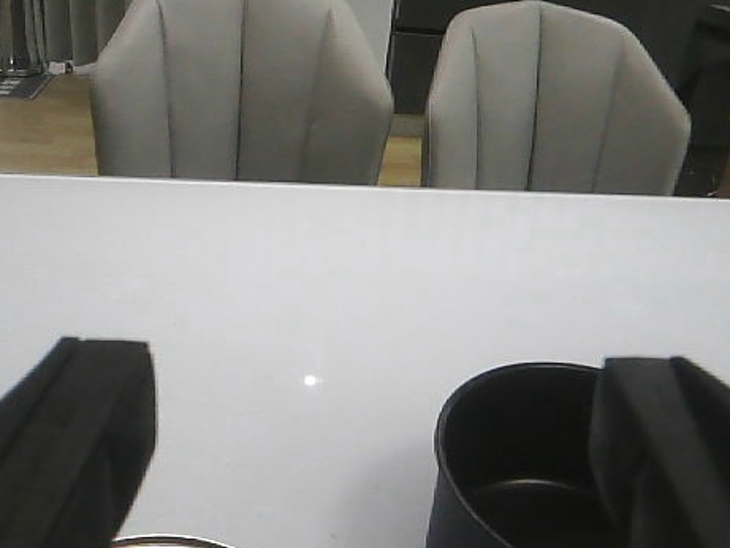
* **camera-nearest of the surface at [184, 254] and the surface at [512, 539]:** the surface at [512, 539]
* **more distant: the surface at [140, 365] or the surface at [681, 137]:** the surface at [681, 137]
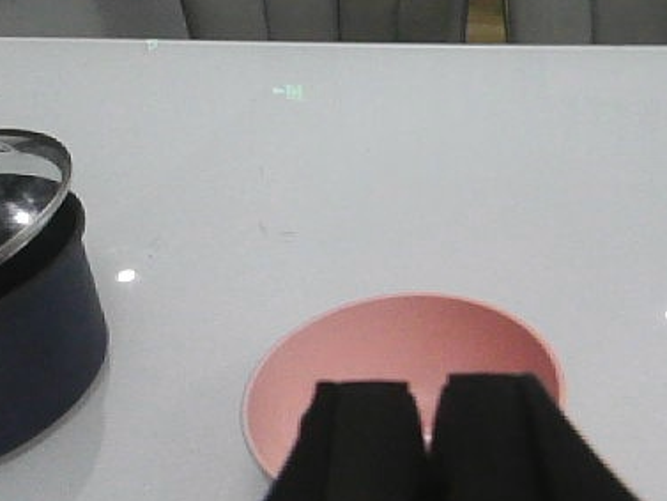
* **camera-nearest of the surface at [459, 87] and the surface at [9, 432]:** the surface at [9, 432]
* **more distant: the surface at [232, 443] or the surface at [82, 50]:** the surface at [82, 50]
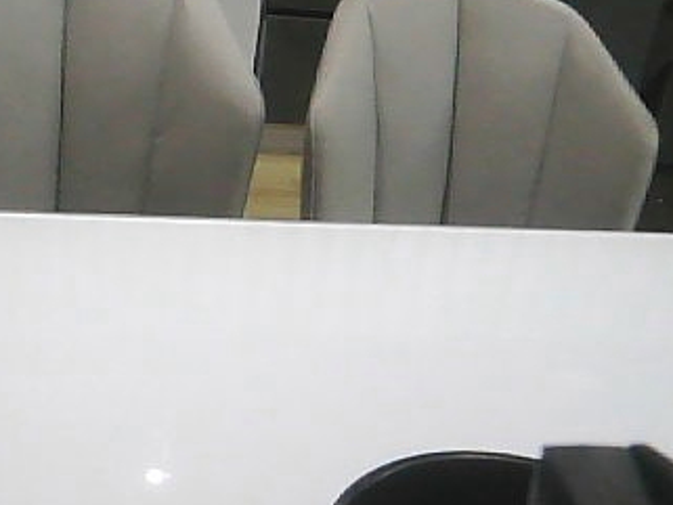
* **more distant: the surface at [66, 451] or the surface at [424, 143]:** the surface at [424, 143]
